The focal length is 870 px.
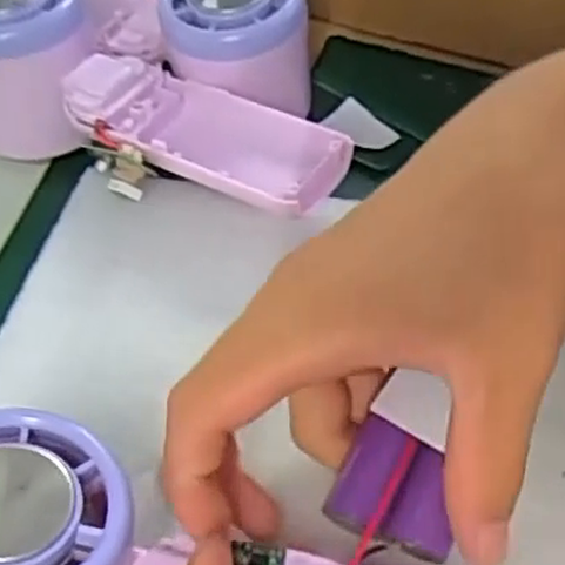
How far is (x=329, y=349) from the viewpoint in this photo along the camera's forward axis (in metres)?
0.201

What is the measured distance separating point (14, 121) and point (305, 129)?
11.6 centimetres

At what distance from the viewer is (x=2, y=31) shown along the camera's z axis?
1.083ft

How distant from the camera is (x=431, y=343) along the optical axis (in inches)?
8.05

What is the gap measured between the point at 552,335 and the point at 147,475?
0.421ft

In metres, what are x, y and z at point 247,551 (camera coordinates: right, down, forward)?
(-0.009, 0.071, 0.220)

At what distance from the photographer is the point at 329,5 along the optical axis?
410mm

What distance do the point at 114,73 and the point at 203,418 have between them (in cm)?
18.4

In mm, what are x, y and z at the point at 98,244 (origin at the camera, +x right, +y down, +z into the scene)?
(-67, -13, 321)

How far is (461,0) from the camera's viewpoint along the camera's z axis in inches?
15.03

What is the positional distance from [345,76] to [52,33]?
0.129 meters

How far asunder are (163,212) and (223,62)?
6.0cm

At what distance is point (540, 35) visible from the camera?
381mm

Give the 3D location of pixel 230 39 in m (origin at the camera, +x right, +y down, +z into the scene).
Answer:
(-0.019, -0.087, 0.331)

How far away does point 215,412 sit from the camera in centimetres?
20.4

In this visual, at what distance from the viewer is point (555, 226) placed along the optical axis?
0.205 metres

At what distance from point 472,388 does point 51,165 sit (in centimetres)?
22.1

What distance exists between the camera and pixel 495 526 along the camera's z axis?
0.686 feet
